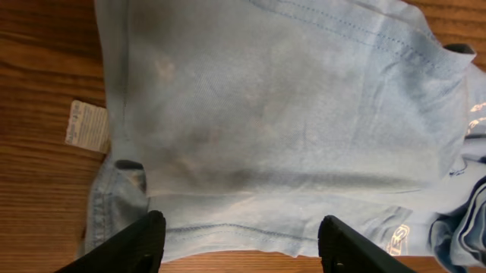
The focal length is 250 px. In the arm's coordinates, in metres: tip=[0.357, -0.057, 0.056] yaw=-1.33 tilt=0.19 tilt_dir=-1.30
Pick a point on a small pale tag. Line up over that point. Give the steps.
Small pale tag: pixel (86, 132)
Where the gripper would land: (223, 152)
Gap right in the image ≈ -0.074 m
Gap up in the image ≈ 0.015 m
Image right, in the arm's axes = (cos(yaw), sin(yaw)) = (cos(-1.33), sin(-1.33)) = (0.238, -0.971)
Image up, in the arm's axes = (-sin(yaw), cos(yaw)) = (0.971, 0.238)
Move = gap right * image right + gap up * image up = -0.074 * (0.238, -0.971) + 0.015 * (0.971, 0.238) = (-0.003, 0.075) m
Goal = tip + move = (0.357, -0.057) + (-0.003, 0.075) = (0.354, 0.018) m
Length of the move = sqrt((-0.003)^2 + 0.075^2) = 0.075 m
Already lined up (within 0.02 m)? 0.075 >= 0.02, so no
